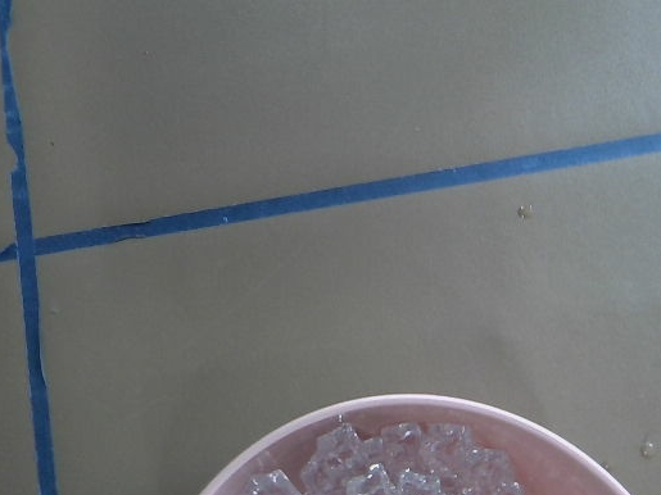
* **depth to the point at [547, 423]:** 32 centimetres
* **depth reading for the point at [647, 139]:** 33 centimetres
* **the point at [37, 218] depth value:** 33 centimetres
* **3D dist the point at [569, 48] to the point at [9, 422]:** 37 centimetres
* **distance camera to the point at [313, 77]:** 33 centimetres
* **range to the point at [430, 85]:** 33 centimetres
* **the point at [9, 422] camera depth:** 32 centimetres
